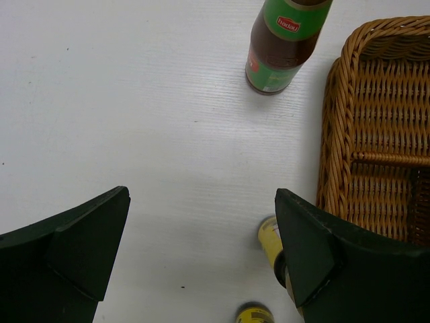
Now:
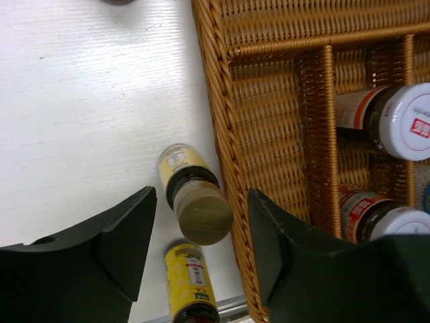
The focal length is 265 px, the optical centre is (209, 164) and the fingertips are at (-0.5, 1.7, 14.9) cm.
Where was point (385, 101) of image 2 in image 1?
out of view
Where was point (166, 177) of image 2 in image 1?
[272, 250]
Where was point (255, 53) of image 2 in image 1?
[378, 160]
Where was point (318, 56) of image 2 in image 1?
out of view
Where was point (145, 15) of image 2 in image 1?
[282, 105]
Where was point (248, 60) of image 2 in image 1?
[366, 161]
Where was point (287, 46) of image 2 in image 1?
[411, 160]
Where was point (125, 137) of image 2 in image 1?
[237, 196]
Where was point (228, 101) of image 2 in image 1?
[342, 194]
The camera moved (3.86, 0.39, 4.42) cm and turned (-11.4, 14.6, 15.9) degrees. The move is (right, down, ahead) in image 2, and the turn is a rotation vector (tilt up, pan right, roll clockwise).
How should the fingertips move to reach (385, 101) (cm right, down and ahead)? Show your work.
Match in image 1: out of view, so can't triangulate
Depth by eye ≈ 20.8 cm
Right of the camera ≈ 14.0 cm
Down from the camera ≈ -4.9 cm
Offset = (right, down, depth) - fingertips = (14.0, -4.9, 20.8) - (-0.5, 1.7, 14.9) = (14.5, -6.6, 5.9) cm
Would closing now pinch that exact spot? no
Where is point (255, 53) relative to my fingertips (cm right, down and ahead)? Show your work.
Match in image 1: (378, 160)
Lens distortion: small
Without the rotation = (378, 160) rotated by (11.4, -14.6, -15.9) degrees = (286, 76)
Disparity in x = 286 - 255 = 31 px
Pixels from centre = 286 - 209 = 77 px
Depth = (focal length × move right - pixels from centre × move ahead) / disparity = (265 × 3.86 - 77 × 4.42) / 31 = (1022.9 - 340.34) / 31 = 682.56 / 31 = 22.0 cm
Right of the camera = (x - centre x) × depth / focal length = (255 - 209) × 22.0 / 265 = 3.8 cm
Down from the camera = (y - centre y) × depth / focal length = (53 - 164) × 22.0 / 265 = -9.2 cm
Offset = (right, down, depth) - fingertips = (3.8, -9.2, 22.0) - (-0.5, 1.7, 14.9) = (4.3, -10.9, 7.1) cm
Would closing now pinch that exact spot? no
